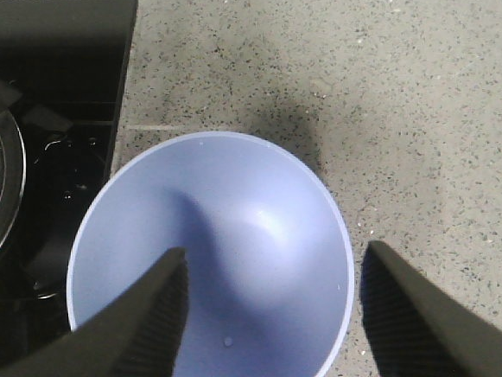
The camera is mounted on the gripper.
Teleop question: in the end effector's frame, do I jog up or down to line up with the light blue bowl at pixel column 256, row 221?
You'd move down.
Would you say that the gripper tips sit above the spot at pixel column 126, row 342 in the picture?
Yes.
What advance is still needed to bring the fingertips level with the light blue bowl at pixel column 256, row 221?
Looks like 152 millimetres.
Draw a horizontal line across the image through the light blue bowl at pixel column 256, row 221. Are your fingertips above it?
No.
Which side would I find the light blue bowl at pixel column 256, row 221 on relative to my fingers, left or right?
Left!
